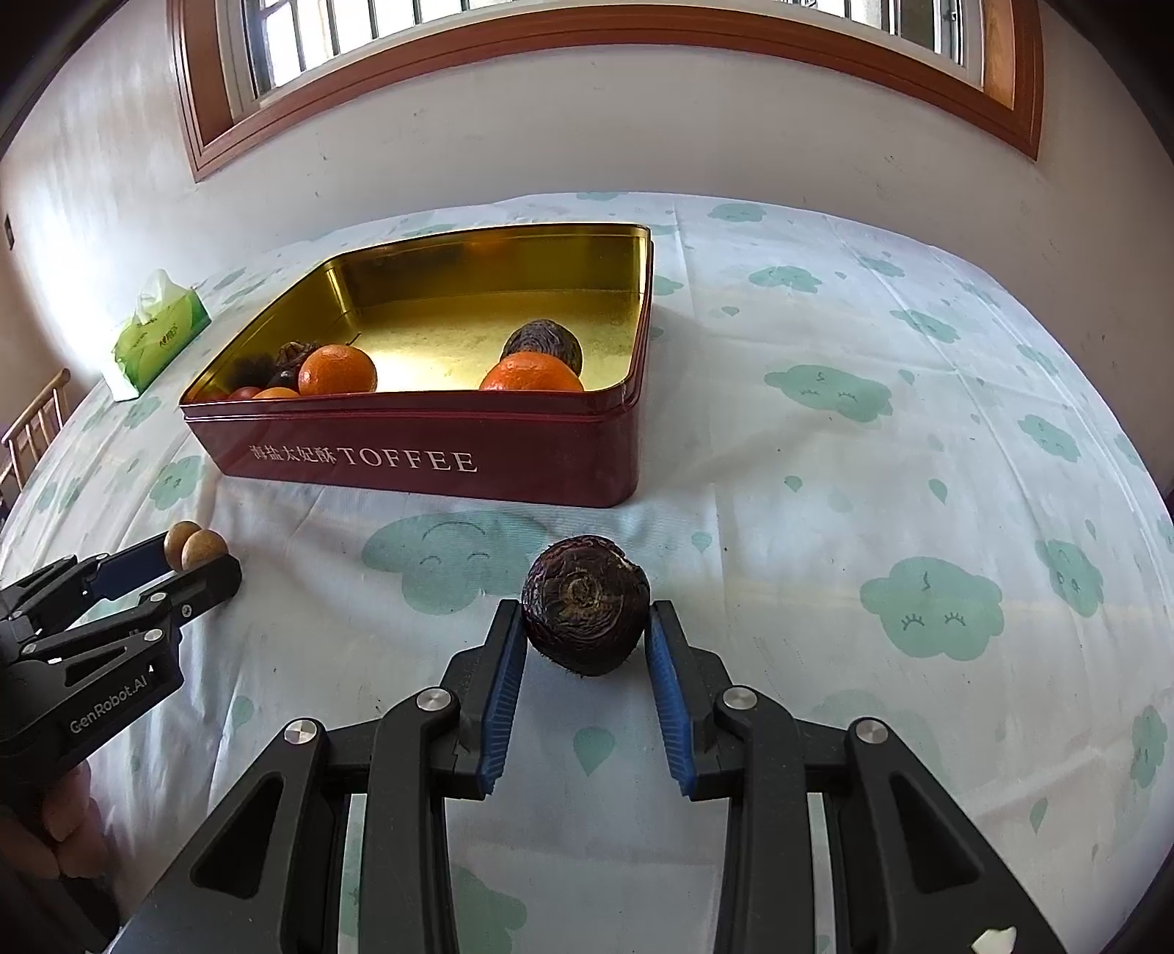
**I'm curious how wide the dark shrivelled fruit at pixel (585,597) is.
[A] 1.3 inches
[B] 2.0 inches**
[A]

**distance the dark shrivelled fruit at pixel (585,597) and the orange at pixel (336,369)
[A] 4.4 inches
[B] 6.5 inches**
[B]

